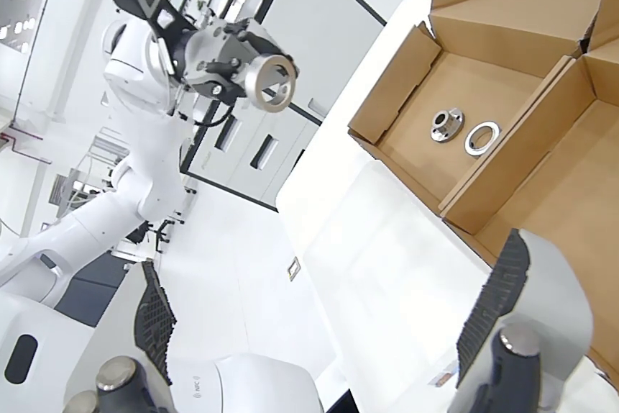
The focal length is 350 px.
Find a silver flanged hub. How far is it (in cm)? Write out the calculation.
Pixel: (483, 127)
Opposite edges: (468, 153), (494, 122)
Size in pixels = √((494 − 468)² + (153 − 122)²) = 40 px
Actual size ≈ 5.2 cm
Distance = focal length × actual size / size in pixels = 350 × 5.2 / 40 = 45.5 cm
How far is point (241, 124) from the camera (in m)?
1.041
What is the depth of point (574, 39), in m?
0.339
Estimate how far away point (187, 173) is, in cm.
106.9
